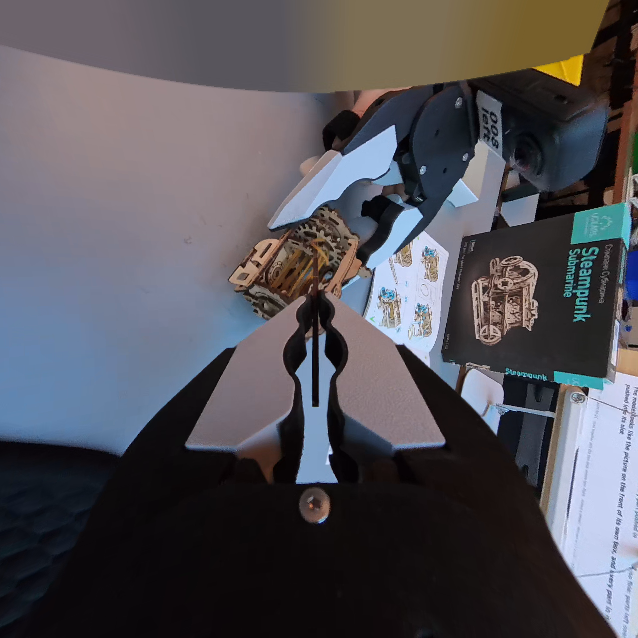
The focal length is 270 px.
How far is pixel 437,226 from where the picture was taken? Roughly is fine. -> 382 millimetres
How far is the wooden model near 293,269 from where the picture was taken? Roughly is fine. -> 191 millimetres
How far is pixel 607,151 from where the picture was taken? Roughly is fine. -> 1636 millimetres
How far is pixel 501,364 from where the picture was taken? Roughly is fine. -> 334 millimetres
